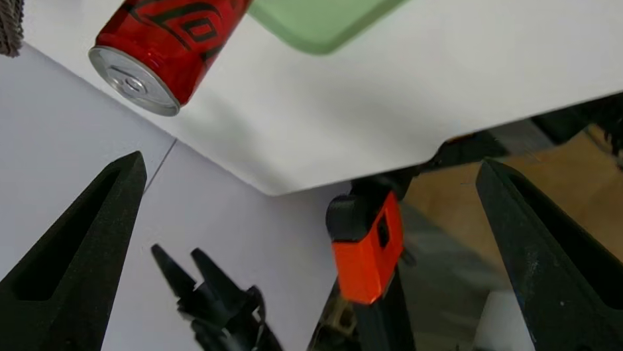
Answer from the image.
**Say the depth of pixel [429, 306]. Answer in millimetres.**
about 4382 mm

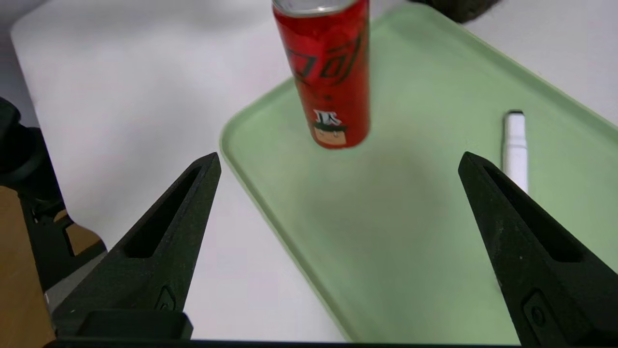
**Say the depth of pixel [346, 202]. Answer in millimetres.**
about 274 mm

